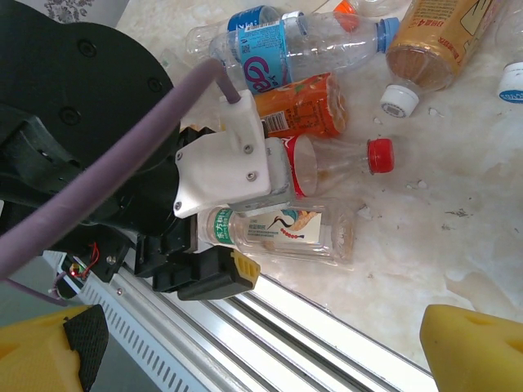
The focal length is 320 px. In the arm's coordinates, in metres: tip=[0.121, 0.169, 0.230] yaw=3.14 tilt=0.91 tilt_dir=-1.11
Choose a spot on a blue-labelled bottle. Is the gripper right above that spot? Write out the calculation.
Blue-labelled bottle: pixel (267, 56)
Where the gripper would land: (390, 313)
Error right in the image ≈ -0.073 m
Error up in the image ≈ 0.245 m
Image right, in the arm's axes = (cos(yaw), sin(yaw)) = (cos(3.14), sin(3.14)) = (-1.000, 0.002)
Image up, in the arm's axes = (-sin(yaw), cos(yaw)) = (-0.002, -1.000)
Move = error right × image right + error up × image up = -0.073 × (-1.000, 0.002) + 0.245 × (-0.002, -1.000) = (0.073, -0.245) m
Goal = tip + move = (0.121, 0.169) + (0.073, -0.245) = (0.194, -0.076) m
Distance to move = √(0.073² + (-0.245)²) = 0.256 m
Lined up (within 0.02 m)? 0.256 ≥ 0.02, so no
